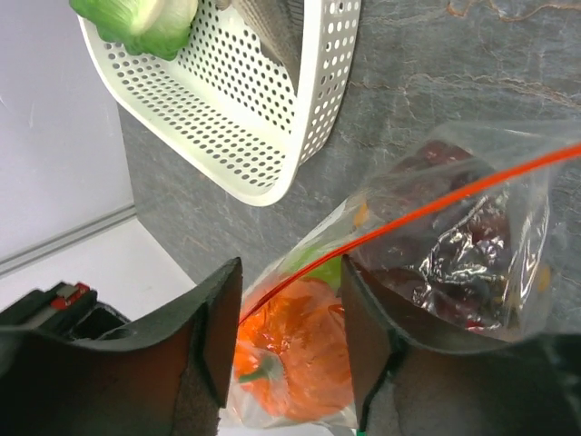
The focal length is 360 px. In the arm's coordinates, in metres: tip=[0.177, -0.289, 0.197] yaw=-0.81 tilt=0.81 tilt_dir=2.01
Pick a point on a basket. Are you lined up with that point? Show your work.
Basket: at (221, 104)
Spot straight below the gripper: (471, 136)
Error right in the image ≈ -0.288 m
Error up in the image ≈ -0.043 m, ignoring height (the point only appears above the landing spot because of the viewpoint)
Image right, in the arm's axes = (cos(yaw), sin(yaw)) = (cos(-0.81), sin(-0.81)) = (0.689, -0.724)
Image up, in the arm's axes = (-sin(yaw), cos(yaw)) = (0.724, 0.689)
Move = error right × image right + error up × image up = -0.288 × (0.689, -0.724) + (-0.043) × (0.724, 0.689) = (-0.230, 0.179) m
Target = tip + move = (0.177, -0.289) + (-0.230, 0.179) = (-0.053, -0.110) m
Distance to move = √((-0.230)² + 0.179²) = 0.291 m
Lined up (within 0.02 m)? 0.291 ≥ 0.02, so no
